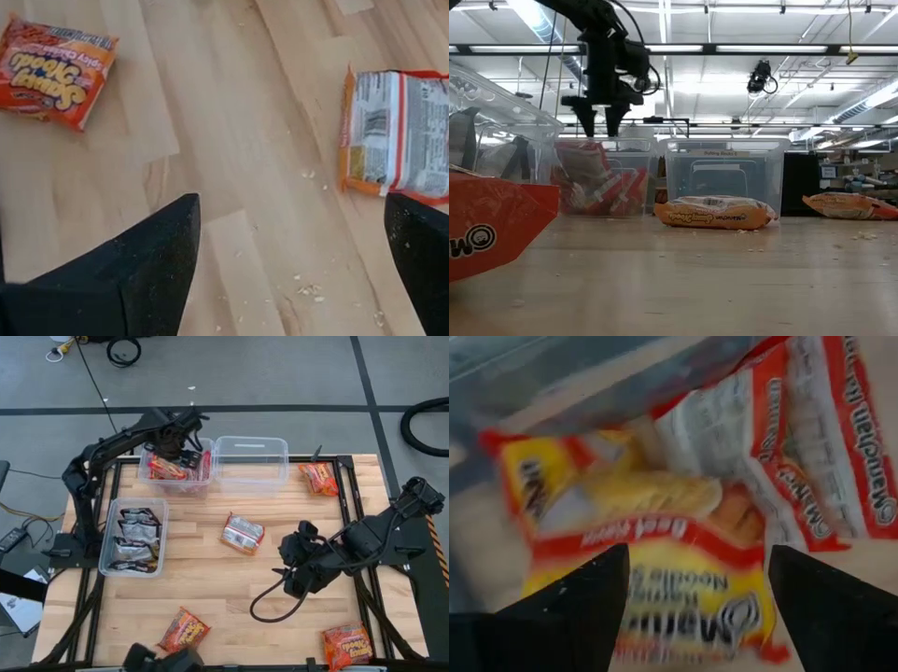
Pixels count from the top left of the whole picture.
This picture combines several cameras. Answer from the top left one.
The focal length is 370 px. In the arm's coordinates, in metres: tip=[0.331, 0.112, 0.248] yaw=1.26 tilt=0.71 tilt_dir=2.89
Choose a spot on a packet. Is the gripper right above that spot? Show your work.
Packet: at (400, 132)
Where the gripper would land: (285, 256)
Gap right in the picture ≈ 0.113 m
Gap up in the picture ≈ 0.114 m
Picture right, in the arm's axes = (cos(yaw), sin(yaw)) = (cos(1.26), sin(1.26)) = (0.306, 0.952)
Picture up, in the arm's axes = (-sin(yaw), cos(yaw)) = (-0.952, 0.306)
Move = gap right * picture right + gap up * picture up = 0.113 * (0.306, 0.952) + 0.114 * (-0.952, 0.306) = (-0.074, 0.142) m
Goal = tip + move = (0.331, 0.112) + (-0.074, 0.142) = (0.257, 0.254) m
Length of the move = sqrt((-0.074)^2 + 0.142^2) = 0.160 m
Lined up (within 0.02 m)? 0.160 >= 0.02, so no
